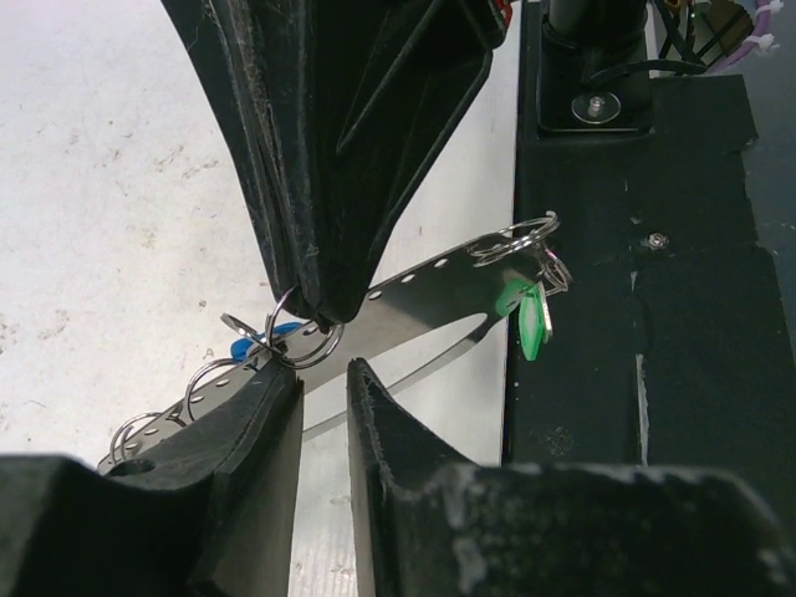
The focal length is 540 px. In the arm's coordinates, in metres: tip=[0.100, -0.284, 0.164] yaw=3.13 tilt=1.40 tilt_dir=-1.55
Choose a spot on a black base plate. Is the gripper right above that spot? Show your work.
Black base plate: at (662, 373)
Going straight down, the gripper lands at: (320, 366)
Error right in the image ~ 0.143 m
Error up in the image ~ 0.048 m
Image right, in the arm's axes = (cos(yaw), sin(yaw)) = (cos(3.13), sin(3.13)) = (-1.000, 0.012)
Image up, in the arm's axes = (-sin(yaw), cos(yaw)) = (-0.012, -1.000)
Move = error right * image right + error up * image up = 0.143 * (-1.000, 0.012) + 0.048 * (-0.012, -1.000) = (-0.144, -0.046) m
Goal = tip + move = (0.100, -0.284) + (-0.144, -0.046) = (-0.044, -0.330) m
Distance to move = sqrt((-0.144)**2 + (-0.046)**2) = 0.151 m
Lined up (within 0.02 m)? 0.151 >= 0.02, so no
